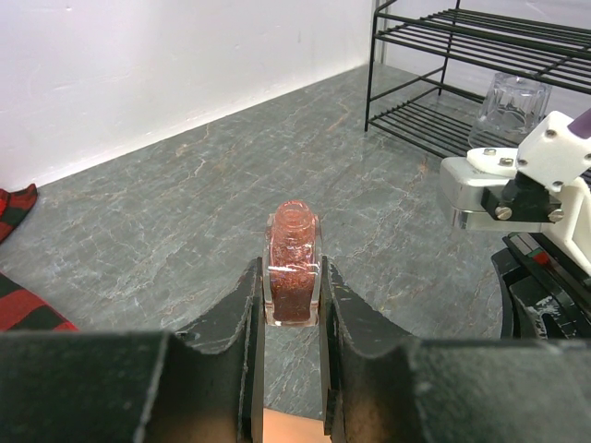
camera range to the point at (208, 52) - 59.5 cm
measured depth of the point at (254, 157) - 53.1 cm
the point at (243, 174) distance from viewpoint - 50.0 cm
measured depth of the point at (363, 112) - 62.1 cm
